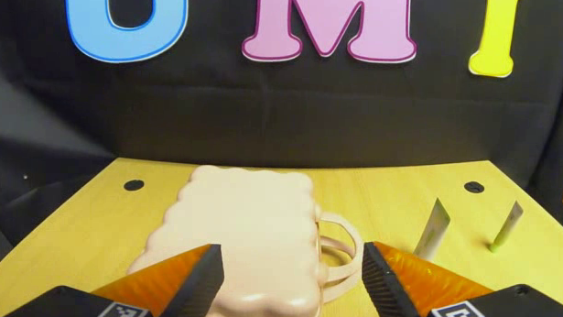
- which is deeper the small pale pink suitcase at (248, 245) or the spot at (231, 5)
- It's the spot at (231, 5).
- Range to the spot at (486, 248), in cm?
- Around 45.1 centimeters.
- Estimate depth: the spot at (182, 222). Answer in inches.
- 14.7 inches or so.
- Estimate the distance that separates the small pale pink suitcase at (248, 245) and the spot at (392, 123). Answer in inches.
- The distance is about 18.6 inches.
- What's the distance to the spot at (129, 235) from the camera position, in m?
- About 0.524 meters.
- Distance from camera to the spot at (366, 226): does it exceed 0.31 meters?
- Yes
